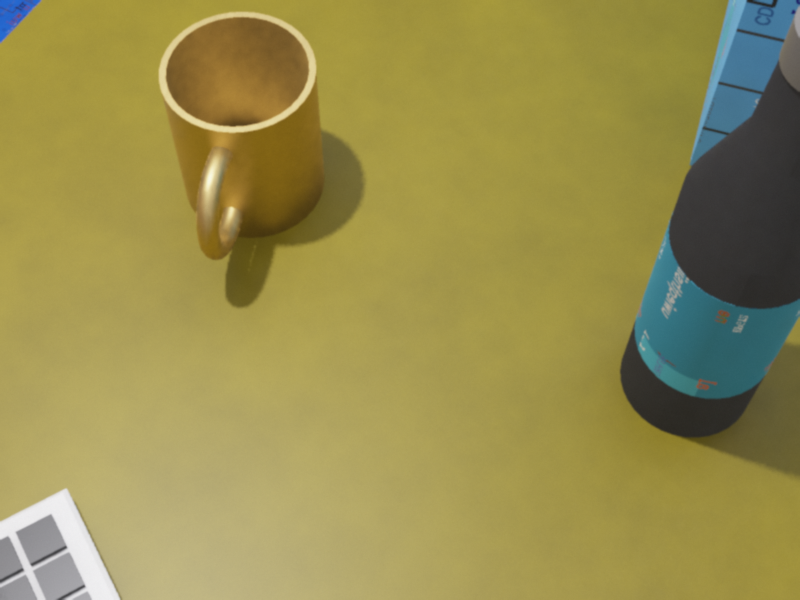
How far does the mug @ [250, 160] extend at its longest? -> ~106 mm
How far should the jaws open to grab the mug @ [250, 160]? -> ~68 mm
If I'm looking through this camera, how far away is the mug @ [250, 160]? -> ~551 mm
